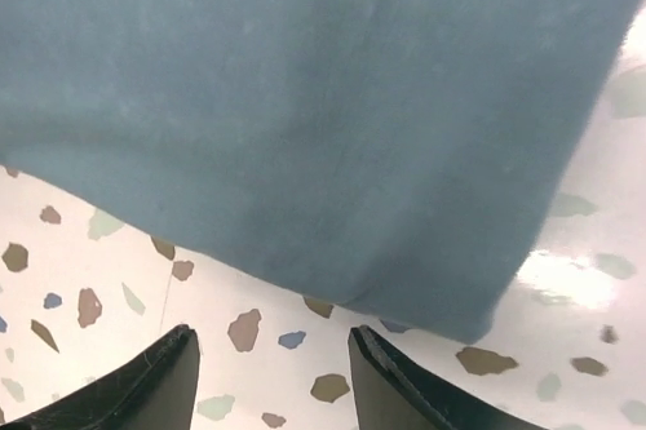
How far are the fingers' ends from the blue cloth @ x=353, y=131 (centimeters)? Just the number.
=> 6.5
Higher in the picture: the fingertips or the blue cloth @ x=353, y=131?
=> the blue cloth @ x=353, y=131
